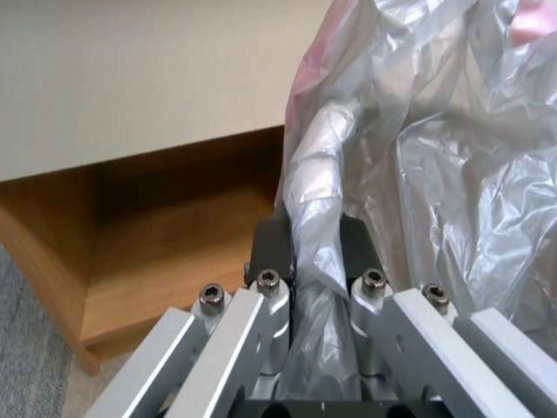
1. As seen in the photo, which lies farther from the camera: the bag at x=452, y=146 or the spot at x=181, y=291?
The spot at x=181, y=291.
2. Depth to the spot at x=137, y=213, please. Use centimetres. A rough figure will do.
54 centimetres.
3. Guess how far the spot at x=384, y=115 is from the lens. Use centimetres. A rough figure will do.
14 centimetres.
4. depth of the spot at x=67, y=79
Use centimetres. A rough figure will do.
24 centimetres.
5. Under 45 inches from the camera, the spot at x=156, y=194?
Yes.
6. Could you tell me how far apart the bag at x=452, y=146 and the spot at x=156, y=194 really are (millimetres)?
548 millimetres.
